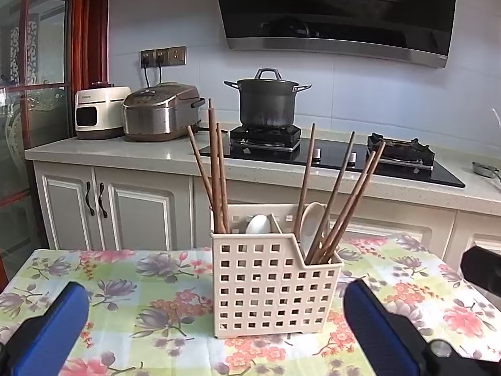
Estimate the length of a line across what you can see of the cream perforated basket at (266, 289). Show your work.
Real size: about 16.1 cm
Edges: (276, 204), (278, 333)
Apparent size = sqrt((278 - 276)^2 + (333 - 204)^2) = 129 px
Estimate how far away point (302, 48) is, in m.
1.089
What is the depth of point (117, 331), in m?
0.362
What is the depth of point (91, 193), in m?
1.056
